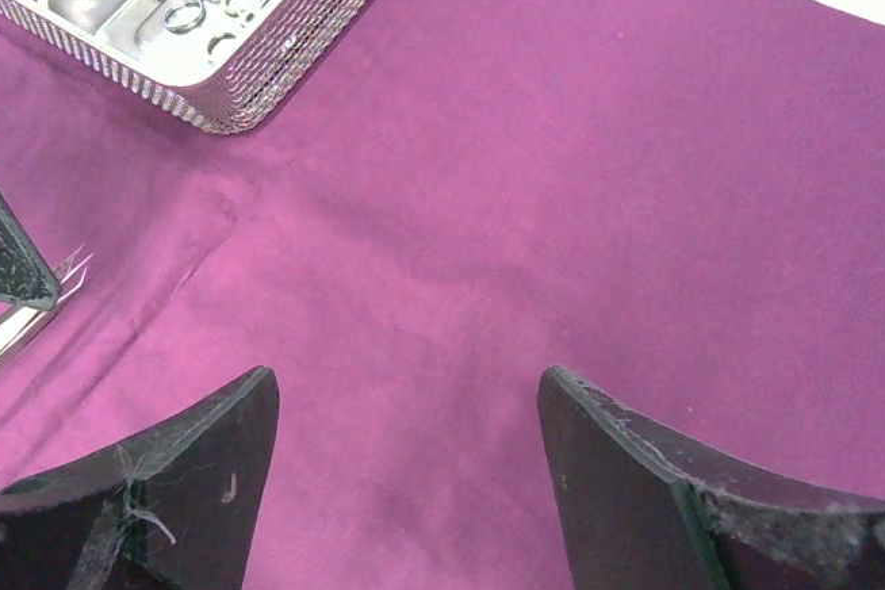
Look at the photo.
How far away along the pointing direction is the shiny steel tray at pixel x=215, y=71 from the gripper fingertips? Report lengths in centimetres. Approx. 22.0 centimetres
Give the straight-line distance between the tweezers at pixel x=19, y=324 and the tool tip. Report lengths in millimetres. Approx. 287 millimetres
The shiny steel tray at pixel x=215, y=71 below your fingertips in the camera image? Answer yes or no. No
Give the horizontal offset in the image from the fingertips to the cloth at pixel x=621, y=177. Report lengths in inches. 4.8 inches right
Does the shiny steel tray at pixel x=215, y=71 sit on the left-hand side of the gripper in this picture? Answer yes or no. Yes
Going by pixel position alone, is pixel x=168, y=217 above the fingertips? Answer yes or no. Yes
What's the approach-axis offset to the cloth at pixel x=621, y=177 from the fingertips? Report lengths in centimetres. Approx. 19.1 centimetres
